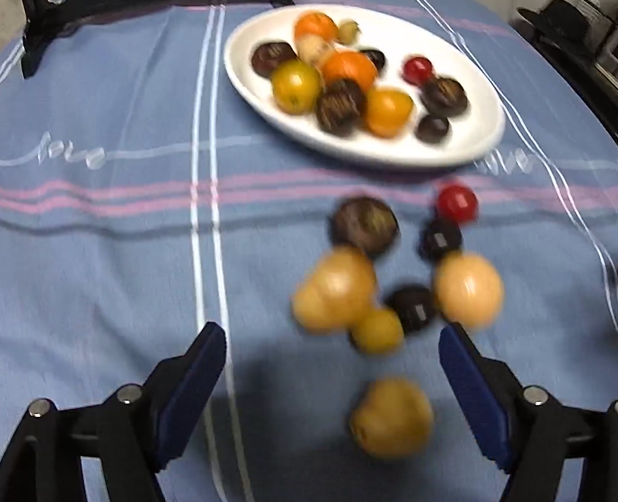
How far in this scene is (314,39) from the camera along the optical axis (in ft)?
0.846

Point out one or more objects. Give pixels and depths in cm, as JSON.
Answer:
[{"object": "yellow fruit", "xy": [391, 418], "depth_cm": 13.5}, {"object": "blue striped tablecloth", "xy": [81, 271], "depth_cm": 17.3}]

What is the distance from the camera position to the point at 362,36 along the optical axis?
12.90 inches

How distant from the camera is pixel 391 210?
0.667 feet

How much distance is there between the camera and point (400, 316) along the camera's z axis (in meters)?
0.172

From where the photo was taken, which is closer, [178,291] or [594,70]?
[178,291]

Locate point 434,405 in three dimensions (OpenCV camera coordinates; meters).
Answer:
(0.067, 0.085, 0.164)

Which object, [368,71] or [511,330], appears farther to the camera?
[368,71]

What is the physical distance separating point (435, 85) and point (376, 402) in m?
0.262

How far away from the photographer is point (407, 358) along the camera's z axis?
17.8 centimetres

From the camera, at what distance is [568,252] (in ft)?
0.721

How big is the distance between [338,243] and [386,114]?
0.347 feet

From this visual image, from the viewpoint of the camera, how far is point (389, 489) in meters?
0.138

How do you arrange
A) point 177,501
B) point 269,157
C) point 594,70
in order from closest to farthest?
point 177,501 < point 269,157 < point 594,70

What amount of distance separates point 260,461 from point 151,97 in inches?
11.01

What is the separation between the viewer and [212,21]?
33.5 cm

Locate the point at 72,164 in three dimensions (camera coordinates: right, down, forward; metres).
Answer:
(-0.179, -0.062, 0.206)

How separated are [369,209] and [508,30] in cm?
52.1
